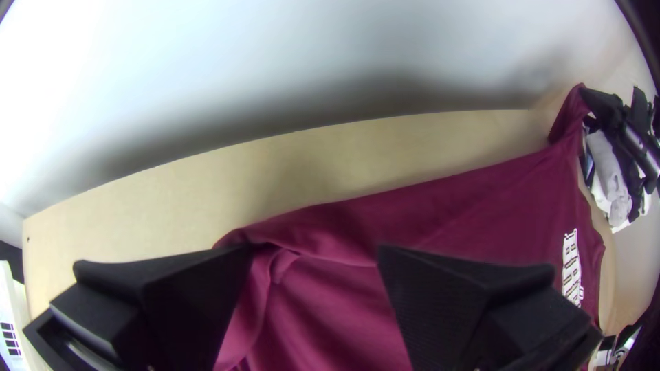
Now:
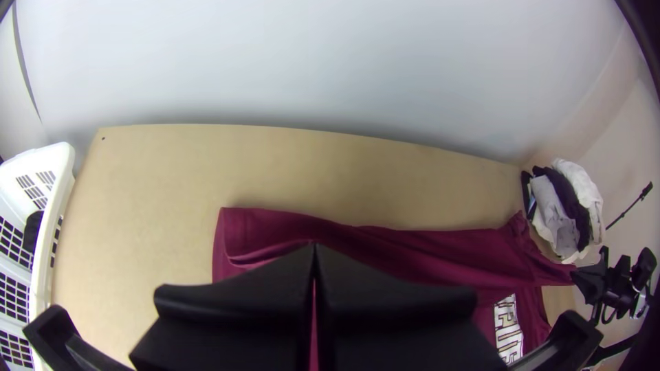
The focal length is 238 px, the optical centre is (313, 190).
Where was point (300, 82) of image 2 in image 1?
[265, 36]
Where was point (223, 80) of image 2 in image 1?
[138, 77]
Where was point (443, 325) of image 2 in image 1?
on the gripper
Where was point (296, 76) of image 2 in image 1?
[256, 29]
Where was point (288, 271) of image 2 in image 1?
on the gripper
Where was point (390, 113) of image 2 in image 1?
[423, 58]
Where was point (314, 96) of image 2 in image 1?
[298, 54]
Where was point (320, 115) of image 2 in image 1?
[315, 81]
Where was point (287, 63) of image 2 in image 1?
[230, 12]
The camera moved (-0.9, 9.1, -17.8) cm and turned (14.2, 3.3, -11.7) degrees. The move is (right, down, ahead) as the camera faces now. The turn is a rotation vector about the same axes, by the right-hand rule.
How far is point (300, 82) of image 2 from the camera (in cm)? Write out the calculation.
In image 1: (265, 36)
Lens distortion: too large to triangulate
Depth by eye: about 40.2 cm
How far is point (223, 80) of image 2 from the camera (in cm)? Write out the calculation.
In image 1: (138, 77)
Lens distortion: too large to triangulate
Depth by eye: about 37.2 cm
